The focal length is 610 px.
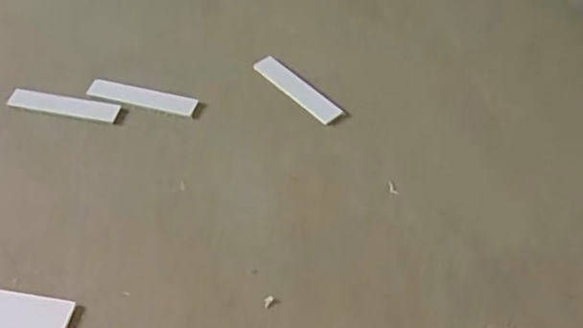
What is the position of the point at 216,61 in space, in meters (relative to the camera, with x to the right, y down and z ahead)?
(-0.105, -0.143, 0.854)

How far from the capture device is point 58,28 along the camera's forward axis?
0.889 meters

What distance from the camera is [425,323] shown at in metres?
0.606

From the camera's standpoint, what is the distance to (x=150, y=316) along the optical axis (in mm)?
614

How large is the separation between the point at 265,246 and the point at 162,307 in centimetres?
12.7

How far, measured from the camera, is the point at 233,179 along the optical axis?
731mm

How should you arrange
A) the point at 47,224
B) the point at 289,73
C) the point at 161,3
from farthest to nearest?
the point at 161,3 > the point at 289,73 > the point at 47,224

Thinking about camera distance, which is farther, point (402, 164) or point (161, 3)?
point (161, 3)

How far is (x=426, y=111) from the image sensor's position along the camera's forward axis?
0.784 meters

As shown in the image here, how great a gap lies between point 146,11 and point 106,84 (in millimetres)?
176

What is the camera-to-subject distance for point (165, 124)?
2.525ft

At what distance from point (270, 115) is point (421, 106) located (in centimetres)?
19.6

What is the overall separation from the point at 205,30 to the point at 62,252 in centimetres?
39.4

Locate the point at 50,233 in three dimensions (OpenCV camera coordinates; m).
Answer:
(-0.269, 0.078, 0.681)

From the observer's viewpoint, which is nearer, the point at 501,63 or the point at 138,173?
the point at 138,173

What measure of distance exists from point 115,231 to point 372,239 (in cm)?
28.5

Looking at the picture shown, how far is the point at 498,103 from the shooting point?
0.783 meters

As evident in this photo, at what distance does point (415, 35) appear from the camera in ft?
2.935

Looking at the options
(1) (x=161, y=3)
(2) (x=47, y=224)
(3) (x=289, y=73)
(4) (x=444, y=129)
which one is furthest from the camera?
(1) (x=161, y=3)

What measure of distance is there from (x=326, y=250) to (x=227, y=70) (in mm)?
314

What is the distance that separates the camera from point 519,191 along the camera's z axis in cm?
70.4

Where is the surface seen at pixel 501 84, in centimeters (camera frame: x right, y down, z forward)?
(27.7, -10.4, 80.6)

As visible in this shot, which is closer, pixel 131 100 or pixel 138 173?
pixel 138 173
